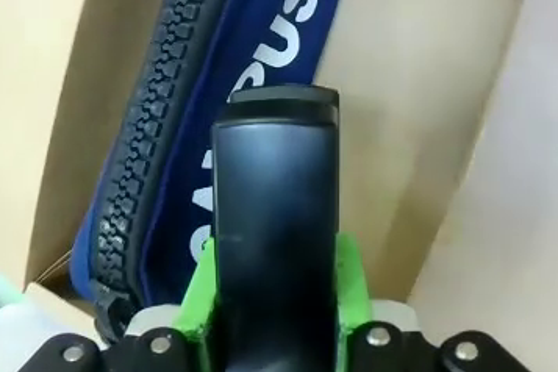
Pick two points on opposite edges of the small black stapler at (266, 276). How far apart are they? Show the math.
Actual size: about 2.6 cm
Edge pixels: (218, 277), (337, 276)
Size in pixels = sqrt((337 - 218)^2 + (277 - 276)^2) = 119 px
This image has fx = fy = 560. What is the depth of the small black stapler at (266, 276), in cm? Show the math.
Distance from the camera = focal length * actual size / size in pixels = 560 * 2.6 / 119 = 12.2 cm
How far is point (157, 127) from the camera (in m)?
0.213
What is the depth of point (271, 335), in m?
0.121
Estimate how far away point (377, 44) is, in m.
0.283
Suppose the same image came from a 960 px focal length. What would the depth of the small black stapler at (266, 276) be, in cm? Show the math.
Distance from the camera = focal length * actual size / size in pixels = 960 * 2.6 / 119 = 21.0 cm
